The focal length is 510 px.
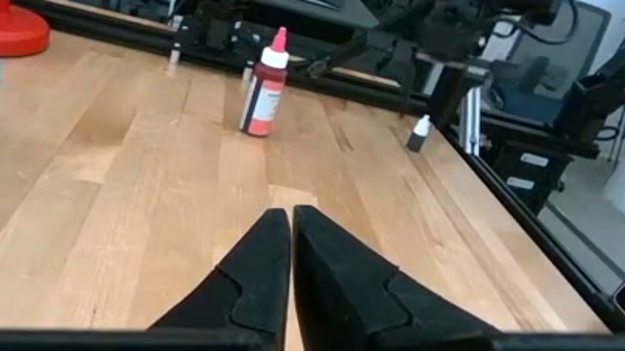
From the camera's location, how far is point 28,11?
608 millimetres

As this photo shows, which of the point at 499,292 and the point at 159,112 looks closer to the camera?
the point at 499,292

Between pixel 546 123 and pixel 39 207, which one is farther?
pixel 546 123

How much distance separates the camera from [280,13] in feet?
3.304

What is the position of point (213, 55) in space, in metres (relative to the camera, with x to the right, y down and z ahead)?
(-0.144, -0.174, 0.707)

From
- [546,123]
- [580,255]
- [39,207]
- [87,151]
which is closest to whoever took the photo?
[39,207]

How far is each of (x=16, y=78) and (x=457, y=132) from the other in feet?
2.000

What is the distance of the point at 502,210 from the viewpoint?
1.939 ft

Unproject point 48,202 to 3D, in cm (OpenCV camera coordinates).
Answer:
(-18.9, 2.0, 34.1)

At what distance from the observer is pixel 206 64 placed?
71.1 cm

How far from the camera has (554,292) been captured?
18.43 inches

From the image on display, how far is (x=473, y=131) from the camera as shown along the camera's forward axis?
74.2 centimetres

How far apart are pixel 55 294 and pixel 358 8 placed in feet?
3.493

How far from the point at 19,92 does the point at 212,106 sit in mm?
211

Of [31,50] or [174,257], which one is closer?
[174,257]

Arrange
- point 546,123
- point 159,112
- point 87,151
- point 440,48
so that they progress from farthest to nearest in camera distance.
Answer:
point 546,123, point 440,48, point 159,112, point 87,151

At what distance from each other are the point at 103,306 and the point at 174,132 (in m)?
0.252

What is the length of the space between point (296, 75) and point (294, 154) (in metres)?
0.236

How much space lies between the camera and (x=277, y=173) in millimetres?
493

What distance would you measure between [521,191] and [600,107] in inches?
6.91

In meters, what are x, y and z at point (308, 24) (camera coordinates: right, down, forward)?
(-0.010, -0.313, 1.026)

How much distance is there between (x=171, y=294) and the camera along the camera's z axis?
307 mm

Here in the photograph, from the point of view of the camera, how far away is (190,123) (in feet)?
1.739
